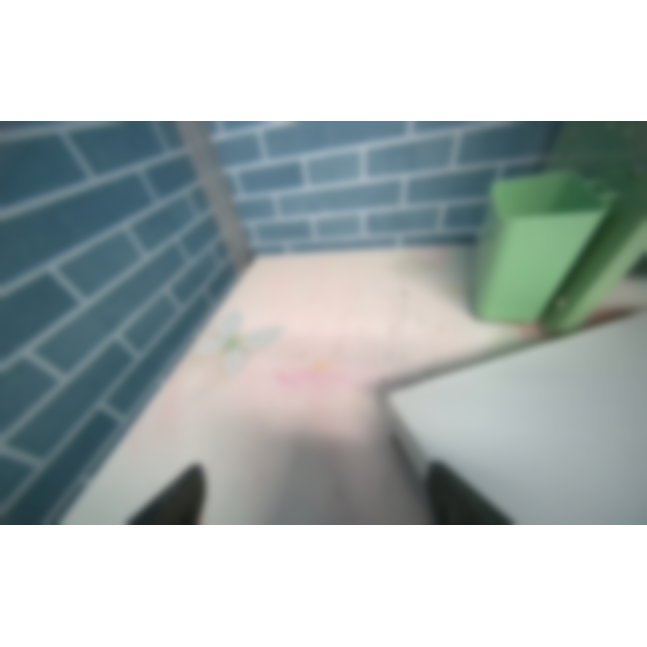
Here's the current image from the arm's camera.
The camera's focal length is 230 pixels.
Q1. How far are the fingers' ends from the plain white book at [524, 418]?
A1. approx. 13.6 cm

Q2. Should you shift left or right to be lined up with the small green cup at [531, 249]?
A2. right

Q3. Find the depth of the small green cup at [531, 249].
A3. approx. 18.0 cm

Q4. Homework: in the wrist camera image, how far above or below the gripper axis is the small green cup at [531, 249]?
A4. up 6.9 cm

